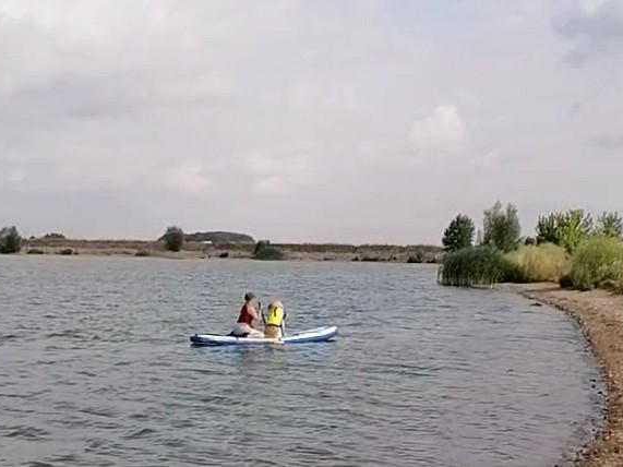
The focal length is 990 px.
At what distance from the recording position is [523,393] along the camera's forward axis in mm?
19882

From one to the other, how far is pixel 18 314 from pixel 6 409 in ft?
81.1

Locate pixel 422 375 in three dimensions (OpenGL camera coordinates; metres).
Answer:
(2.58, -3.31, -22.89)

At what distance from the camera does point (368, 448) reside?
14.6 metres

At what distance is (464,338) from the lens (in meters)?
32.4

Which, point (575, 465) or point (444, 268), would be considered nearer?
point (575, 465)

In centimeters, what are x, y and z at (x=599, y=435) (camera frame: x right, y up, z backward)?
(428, -301, -1462)

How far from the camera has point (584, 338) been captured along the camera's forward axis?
3078cm

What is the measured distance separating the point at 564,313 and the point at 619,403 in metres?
25.1

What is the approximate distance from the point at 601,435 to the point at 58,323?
2698 centimetres

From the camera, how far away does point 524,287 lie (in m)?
63.9

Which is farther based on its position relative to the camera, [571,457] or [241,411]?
[241,411]

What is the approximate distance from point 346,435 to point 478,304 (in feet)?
115

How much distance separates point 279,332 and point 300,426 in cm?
1230

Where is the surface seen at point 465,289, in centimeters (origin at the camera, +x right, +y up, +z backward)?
(1046, -382, -6699)

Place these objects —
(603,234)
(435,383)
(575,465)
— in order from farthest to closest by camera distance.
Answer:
(603,234) > (435,383) > (575,465)

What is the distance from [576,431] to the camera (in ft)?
50.5

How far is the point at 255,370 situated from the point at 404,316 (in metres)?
19.9

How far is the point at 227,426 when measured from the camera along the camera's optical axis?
16.6 meters

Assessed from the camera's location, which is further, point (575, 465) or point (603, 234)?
point (603, 234)

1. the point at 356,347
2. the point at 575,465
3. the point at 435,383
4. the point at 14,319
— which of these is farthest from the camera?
the point at 14,319

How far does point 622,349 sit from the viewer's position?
25769 mm

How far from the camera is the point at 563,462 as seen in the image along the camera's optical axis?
1325cm
